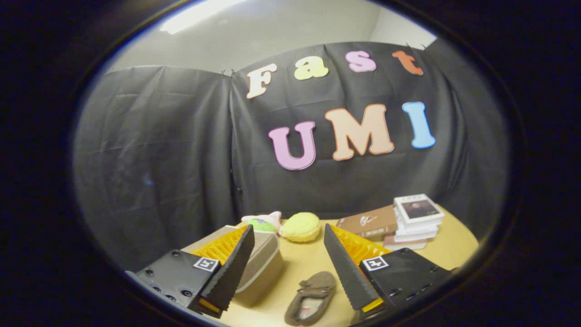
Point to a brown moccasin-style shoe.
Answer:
(311, 297)

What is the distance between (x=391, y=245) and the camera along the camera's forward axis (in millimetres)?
356

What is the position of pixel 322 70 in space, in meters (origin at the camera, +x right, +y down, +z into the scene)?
(0.183, -0.741, 0.756)

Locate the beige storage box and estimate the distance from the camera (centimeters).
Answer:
(263, 268), 28.2 centimeters

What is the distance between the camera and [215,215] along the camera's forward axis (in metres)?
0.893

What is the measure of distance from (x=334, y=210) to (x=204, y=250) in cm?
86.7

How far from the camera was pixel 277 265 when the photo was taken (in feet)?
1.139

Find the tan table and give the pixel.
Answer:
[454,254]

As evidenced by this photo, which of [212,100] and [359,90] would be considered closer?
[359,90]

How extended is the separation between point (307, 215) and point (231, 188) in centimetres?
64.9

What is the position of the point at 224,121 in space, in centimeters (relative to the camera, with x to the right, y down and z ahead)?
(-52.9, -41.3, 99.3)

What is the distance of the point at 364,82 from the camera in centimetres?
68.2

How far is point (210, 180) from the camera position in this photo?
905 mm

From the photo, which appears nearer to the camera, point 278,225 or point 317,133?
point 278,225

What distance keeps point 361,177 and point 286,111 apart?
0.670 metres

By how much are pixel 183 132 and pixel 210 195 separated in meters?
0.529

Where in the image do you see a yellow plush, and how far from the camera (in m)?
(301,226), 0.541 m

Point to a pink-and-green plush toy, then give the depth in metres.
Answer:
(263, 222), 0.603 metres

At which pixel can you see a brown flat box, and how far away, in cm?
(370,222), 48.5 cm

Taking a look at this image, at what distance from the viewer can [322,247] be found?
1.598 feet

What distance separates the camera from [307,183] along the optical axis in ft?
2.999

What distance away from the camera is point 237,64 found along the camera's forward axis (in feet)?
3.404

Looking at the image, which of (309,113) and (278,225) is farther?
(309,113)
